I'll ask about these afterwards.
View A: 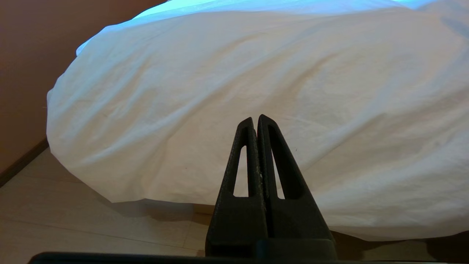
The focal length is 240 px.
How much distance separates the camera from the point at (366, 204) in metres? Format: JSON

{"answer_m": 0.40}

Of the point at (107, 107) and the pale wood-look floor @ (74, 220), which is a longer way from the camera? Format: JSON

{"answer": "pale wood-look floor @ (74, 220)"}

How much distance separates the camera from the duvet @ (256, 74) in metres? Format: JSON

{"answer_m": 0.43}

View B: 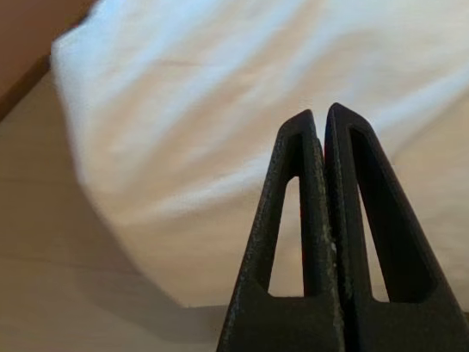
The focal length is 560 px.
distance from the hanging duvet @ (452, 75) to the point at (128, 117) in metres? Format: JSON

{"answer_m": 0.28}

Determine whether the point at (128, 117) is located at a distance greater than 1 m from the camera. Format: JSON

{"answer": false}

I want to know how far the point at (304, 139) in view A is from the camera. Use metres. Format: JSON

{"answer_m": 0.42}

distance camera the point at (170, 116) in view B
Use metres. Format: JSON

{"answer_m": 0.50}

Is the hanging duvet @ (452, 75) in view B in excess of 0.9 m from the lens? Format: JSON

{"answer": false}

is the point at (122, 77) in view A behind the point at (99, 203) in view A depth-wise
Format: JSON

{"answer": false}

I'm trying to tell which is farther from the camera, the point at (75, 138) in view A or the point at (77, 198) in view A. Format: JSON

{"answer": "point at (77, 198) in view A"}

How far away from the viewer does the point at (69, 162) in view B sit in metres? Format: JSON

{"answer_m": 1.25}

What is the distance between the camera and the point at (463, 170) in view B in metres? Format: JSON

{"answer_m": 0.44}

